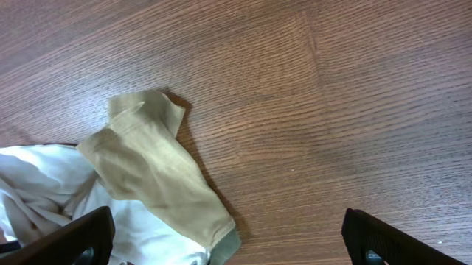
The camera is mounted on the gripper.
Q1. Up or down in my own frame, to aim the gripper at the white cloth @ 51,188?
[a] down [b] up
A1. [a]

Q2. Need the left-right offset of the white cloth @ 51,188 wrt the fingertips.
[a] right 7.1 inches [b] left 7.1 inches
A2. [b]

